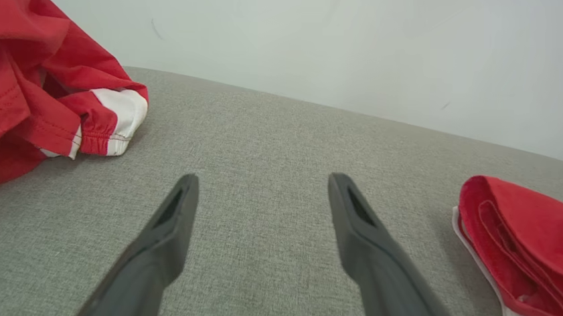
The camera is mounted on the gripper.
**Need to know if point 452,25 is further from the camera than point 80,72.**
Yes.

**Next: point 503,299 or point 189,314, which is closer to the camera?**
Point 189,314.

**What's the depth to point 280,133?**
Approx. 13.1 in.

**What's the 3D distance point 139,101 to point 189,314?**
Approx. 6.7 in.

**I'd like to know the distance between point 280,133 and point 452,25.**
Approx. 16.5 in.

